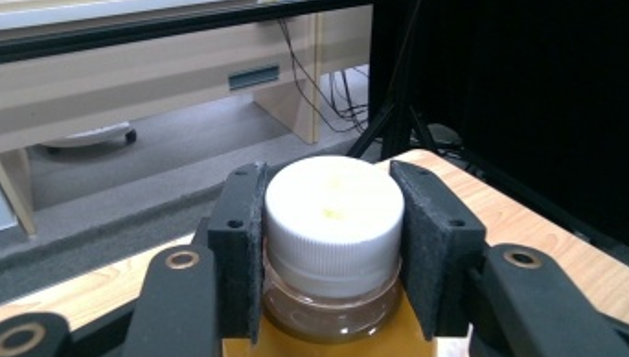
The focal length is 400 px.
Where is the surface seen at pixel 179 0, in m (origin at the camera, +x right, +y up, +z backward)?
(-0.419, 0.549, -1.195)

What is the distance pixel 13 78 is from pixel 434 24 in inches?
52.81

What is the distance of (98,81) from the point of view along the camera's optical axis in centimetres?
122.2

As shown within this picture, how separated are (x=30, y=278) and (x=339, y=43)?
4.611 ft

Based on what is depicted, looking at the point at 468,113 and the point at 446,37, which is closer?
the point at 446,37

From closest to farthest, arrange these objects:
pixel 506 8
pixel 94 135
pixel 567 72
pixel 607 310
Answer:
pixel 607 310, pixel 567 72, pixel 506 8, pixel 94 135

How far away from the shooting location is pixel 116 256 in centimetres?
125.9

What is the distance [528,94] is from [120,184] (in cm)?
152.0

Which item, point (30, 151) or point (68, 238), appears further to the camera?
point (30, 151)

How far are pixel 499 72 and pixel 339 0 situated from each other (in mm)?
599

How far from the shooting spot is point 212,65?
55.60 inches

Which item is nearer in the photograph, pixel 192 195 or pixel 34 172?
pixel 192 195

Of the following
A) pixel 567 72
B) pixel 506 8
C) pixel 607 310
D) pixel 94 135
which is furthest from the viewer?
pixel 94 135

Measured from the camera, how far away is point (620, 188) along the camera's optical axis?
116.4cm

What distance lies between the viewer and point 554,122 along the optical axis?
1.27 metres

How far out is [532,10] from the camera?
1222 mm

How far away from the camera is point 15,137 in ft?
3.82

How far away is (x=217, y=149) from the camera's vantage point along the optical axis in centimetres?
179.5

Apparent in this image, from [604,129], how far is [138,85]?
1411mm

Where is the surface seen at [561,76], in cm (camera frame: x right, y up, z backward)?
(72.1, 30.0, -120.9)

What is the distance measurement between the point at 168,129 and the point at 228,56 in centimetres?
68.3

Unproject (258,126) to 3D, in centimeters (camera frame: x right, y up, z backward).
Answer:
(-28.5, 26.3, -198.3)

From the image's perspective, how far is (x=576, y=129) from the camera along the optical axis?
1217mm
